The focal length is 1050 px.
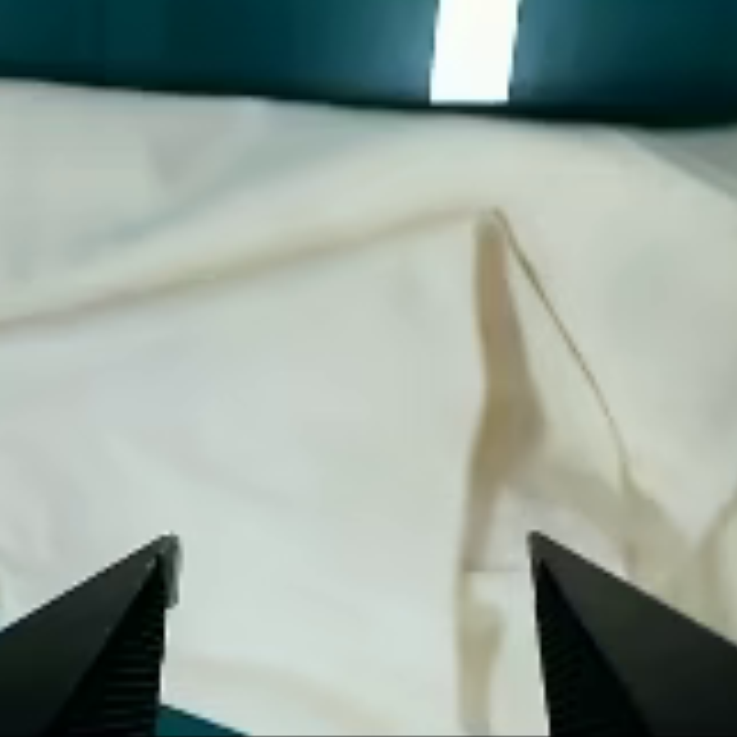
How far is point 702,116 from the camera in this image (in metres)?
0.23

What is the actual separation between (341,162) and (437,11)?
0.04 meters

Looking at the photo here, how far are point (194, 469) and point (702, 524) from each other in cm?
14.5

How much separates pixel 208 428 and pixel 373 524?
0.06 m

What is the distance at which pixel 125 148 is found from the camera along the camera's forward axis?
0.29 m

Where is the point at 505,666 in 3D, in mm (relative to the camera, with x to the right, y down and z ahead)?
(38, 83, 292)

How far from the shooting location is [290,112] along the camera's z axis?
10.58 inches

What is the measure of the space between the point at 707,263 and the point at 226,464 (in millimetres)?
145

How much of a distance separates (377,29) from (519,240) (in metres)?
0.06

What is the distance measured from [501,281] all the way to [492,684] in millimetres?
116

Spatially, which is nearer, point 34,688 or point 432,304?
point 34,688

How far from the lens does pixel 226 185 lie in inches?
11.04

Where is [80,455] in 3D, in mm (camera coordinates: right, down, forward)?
(-94, 28, 334)

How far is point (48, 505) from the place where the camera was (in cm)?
34.7

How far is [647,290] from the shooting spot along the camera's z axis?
24.5 centimetres

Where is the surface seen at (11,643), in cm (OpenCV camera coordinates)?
(-4.3, 3.3, 12.3)

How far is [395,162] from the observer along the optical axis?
0.26m

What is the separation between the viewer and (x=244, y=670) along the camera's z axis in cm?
33.1

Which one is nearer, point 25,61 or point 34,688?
point 34,688

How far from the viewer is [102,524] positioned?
33.9 centimetres

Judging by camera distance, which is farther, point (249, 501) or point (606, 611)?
point (249, 501)
